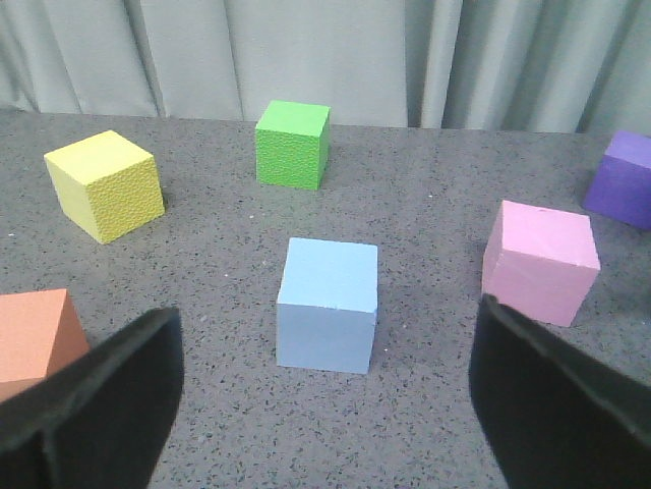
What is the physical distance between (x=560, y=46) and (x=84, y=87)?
53.9cm

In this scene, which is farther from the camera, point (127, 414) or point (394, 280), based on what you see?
point (394, 280)

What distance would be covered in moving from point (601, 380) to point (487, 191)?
44.4cm

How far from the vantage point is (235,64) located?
55.8 cm

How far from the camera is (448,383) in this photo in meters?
0.323

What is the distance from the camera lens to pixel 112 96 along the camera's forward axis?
572mm

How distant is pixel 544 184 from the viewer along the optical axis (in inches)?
20.12

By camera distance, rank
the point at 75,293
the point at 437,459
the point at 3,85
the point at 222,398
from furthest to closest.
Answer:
the point at 3,85, the point at 75,293, the point at 222,398, the point at 437,459

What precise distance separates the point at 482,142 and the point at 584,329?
0.891 feet

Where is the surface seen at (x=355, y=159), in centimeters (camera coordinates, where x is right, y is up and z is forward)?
(3.1, 6.7, 53.5)

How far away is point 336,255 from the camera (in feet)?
1.066

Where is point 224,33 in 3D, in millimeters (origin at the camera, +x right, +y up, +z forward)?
(-108, 199, 529)

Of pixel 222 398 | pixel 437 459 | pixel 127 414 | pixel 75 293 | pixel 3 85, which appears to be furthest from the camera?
pixel 3 85

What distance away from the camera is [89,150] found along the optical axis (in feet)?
1.341

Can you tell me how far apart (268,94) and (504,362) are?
1.718 feet

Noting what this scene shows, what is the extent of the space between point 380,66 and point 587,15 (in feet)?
0.734

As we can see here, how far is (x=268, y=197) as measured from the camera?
47.4 centimetres

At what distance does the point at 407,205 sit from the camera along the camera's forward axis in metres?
0.474

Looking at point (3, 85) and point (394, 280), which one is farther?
point (3, 85)

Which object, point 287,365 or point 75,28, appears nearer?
point 287,365

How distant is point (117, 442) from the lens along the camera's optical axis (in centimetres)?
7.9

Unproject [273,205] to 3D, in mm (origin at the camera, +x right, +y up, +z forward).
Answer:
(-50, 16, 464)

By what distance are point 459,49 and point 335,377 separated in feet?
1.363
